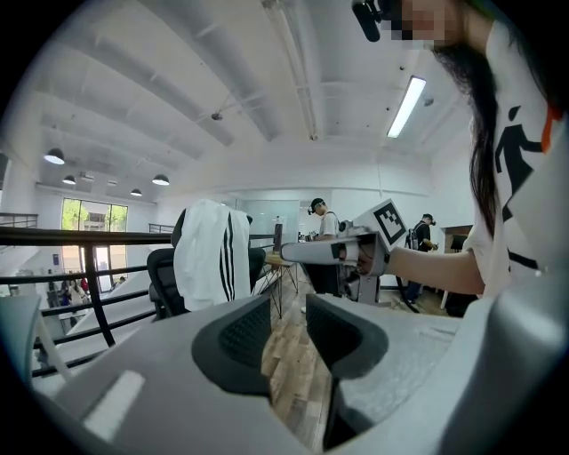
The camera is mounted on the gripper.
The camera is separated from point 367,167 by 272.0 centimeters.
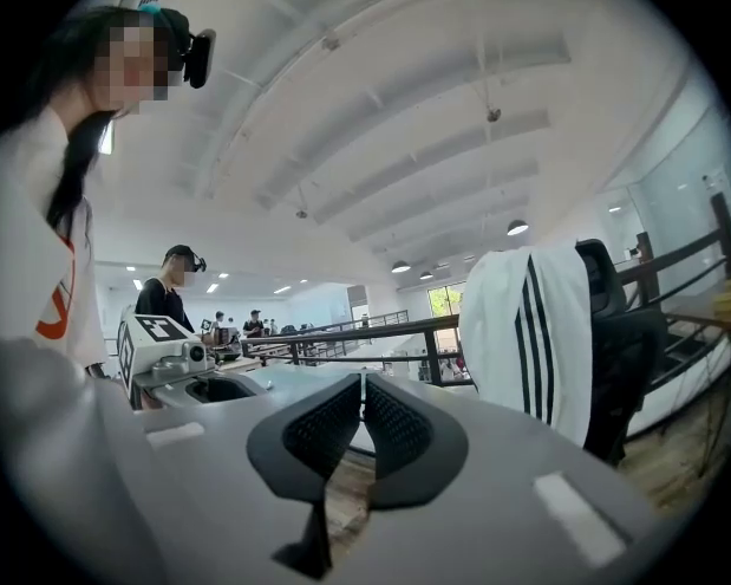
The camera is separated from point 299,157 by 242.7 centimeters.
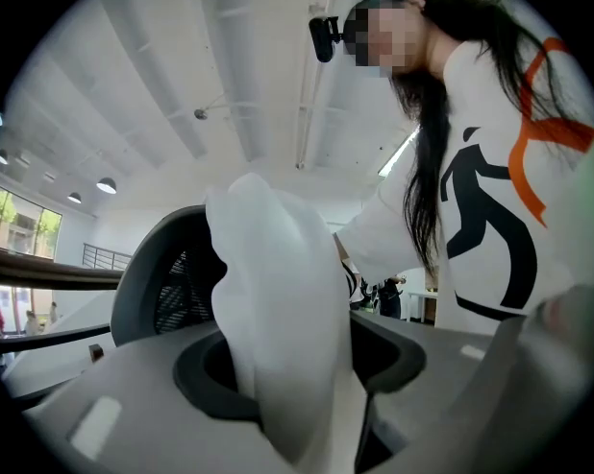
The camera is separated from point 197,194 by 322.0 centimeters.
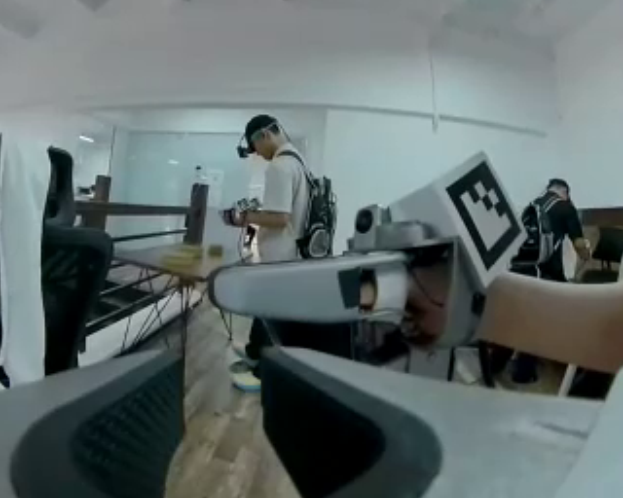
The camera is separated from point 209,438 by 128.0 centimeters.
